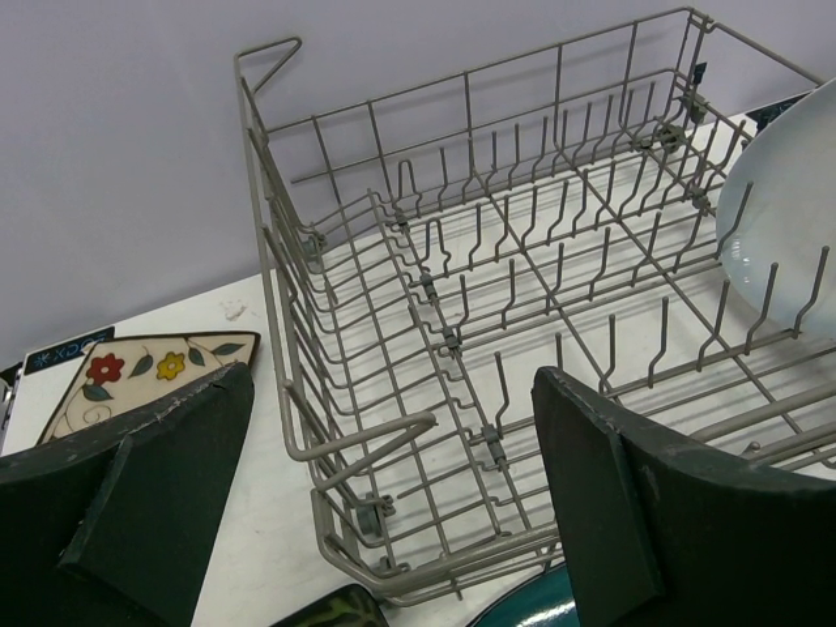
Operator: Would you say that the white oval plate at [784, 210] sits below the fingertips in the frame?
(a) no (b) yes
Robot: (a)
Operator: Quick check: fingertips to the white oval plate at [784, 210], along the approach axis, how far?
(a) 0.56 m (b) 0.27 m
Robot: (b)
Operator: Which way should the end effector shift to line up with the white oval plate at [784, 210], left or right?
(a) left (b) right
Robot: (b)
